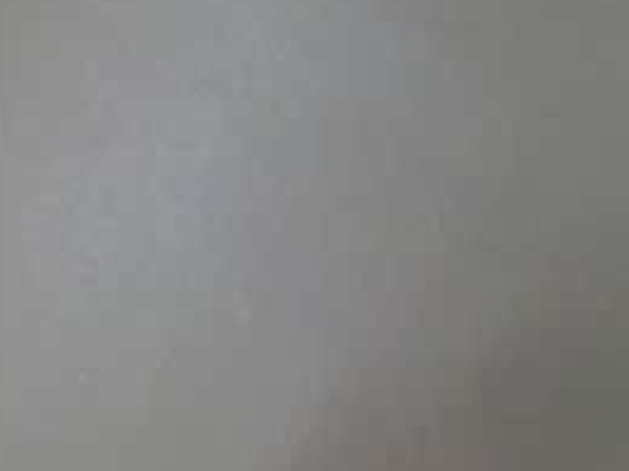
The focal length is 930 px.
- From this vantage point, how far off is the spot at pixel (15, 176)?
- 551 mm
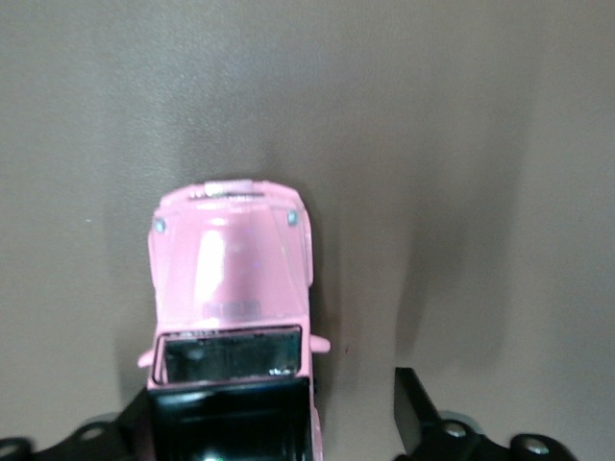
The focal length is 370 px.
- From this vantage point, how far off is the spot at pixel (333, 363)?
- 152 mm
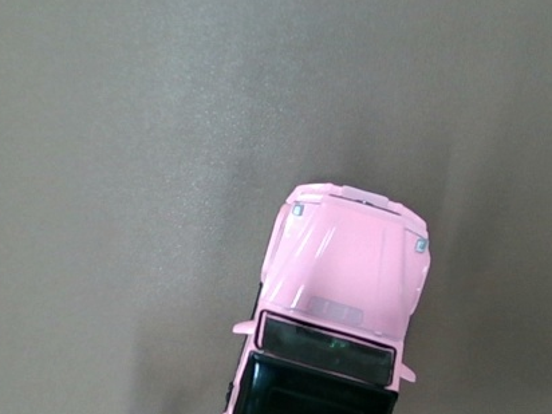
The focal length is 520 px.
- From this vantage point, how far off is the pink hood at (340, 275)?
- 157 mm
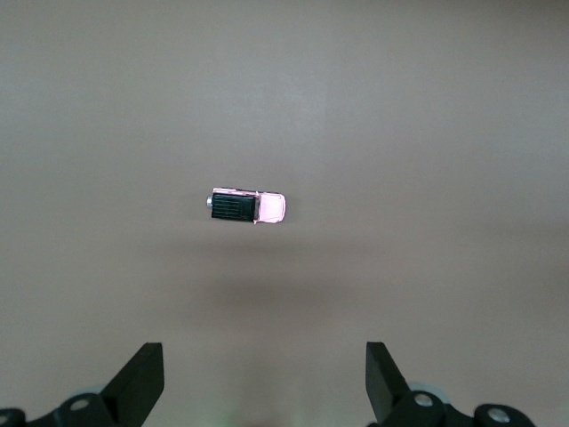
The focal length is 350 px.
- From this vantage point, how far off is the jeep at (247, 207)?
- 572 mm
